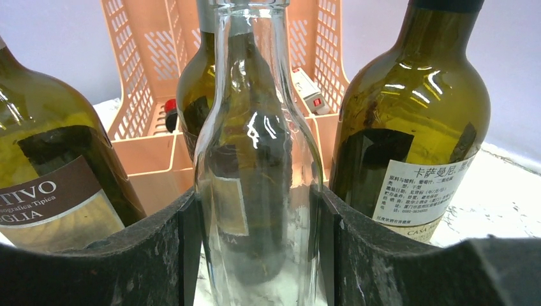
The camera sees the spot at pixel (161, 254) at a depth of 7.9 centimeters.
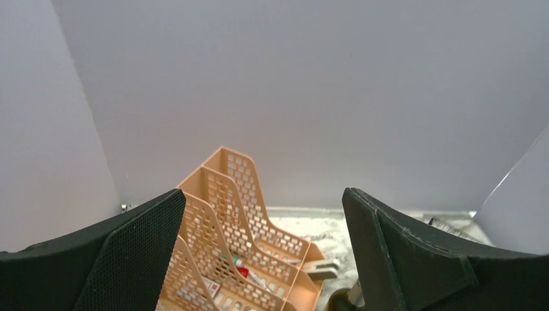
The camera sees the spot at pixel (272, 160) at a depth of 77.1 centimeters.
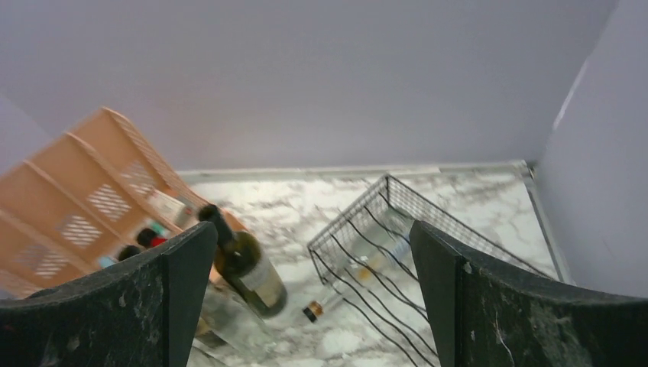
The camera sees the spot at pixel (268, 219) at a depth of 76.2 centimeters.
